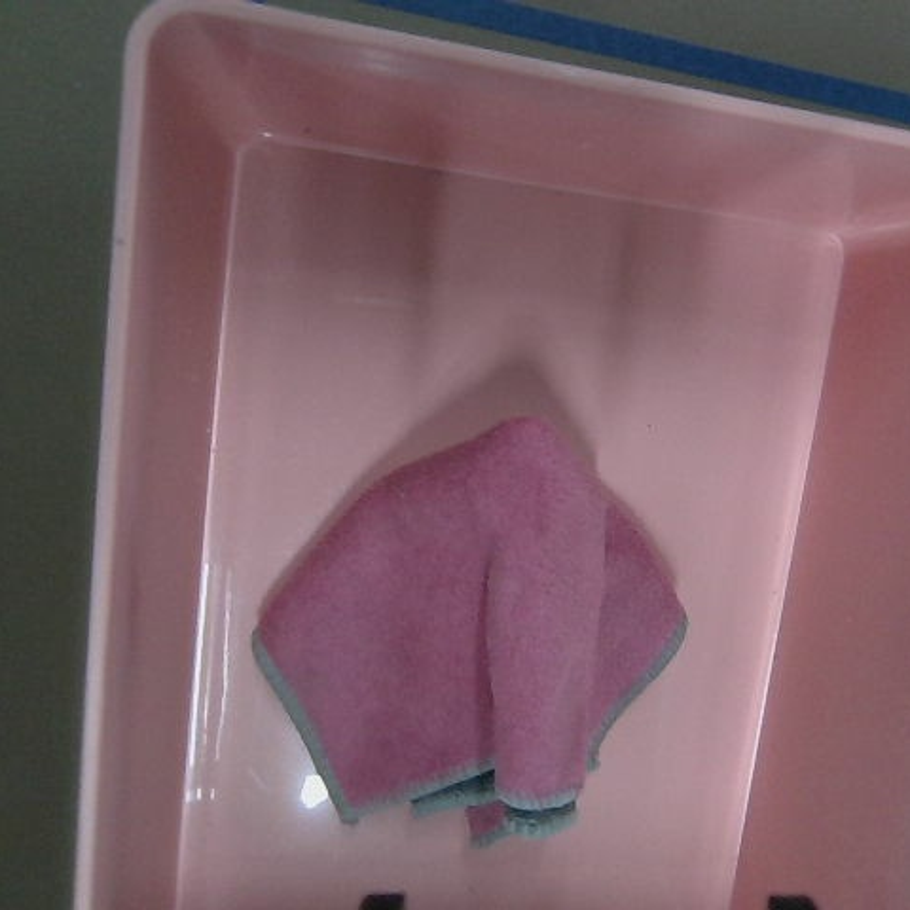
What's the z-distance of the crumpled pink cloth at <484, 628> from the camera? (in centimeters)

That's 29.4 centimeters.

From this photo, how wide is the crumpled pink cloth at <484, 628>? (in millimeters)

Around 144 millimeters across.

